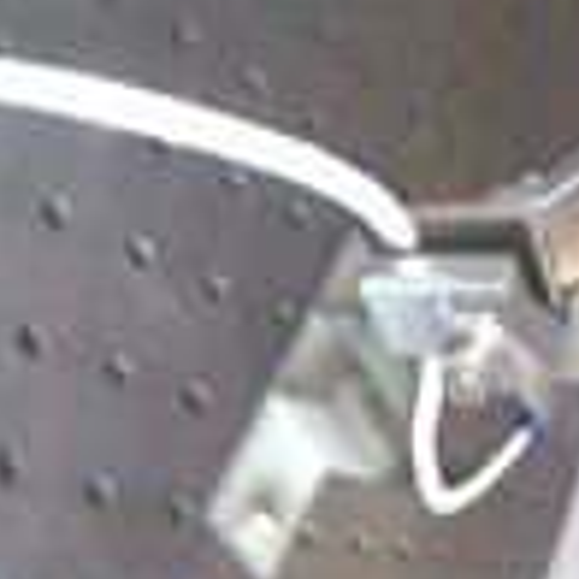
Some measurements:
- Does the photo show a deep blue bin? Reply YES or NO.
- NO.
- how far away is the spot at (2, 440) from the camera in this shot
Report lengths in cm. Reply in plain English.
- It's about 13.7cm away.
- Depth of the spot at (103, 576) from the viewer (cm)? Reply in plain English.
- 15.3cm, roughly.
